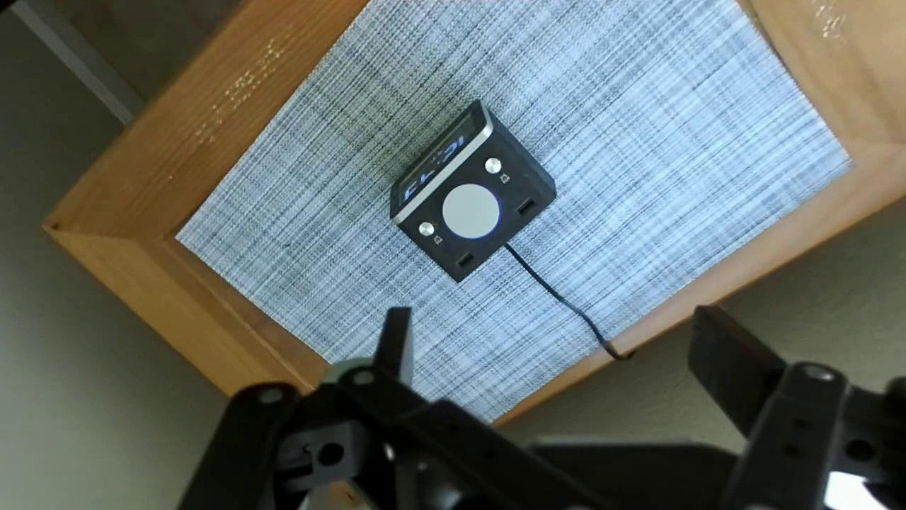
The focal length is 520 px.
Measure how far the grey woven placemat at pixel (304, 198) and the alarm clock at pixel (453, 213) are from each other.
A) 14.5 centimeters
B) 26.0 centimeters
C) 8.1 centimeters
A) 14.5 centimeters
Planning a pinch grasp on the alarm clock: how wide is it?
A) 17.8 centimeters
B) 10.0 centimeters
B) 10.0 centimeters
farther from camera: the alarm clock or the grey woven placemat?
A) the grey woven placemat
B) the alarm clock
A) the grey woven placemat
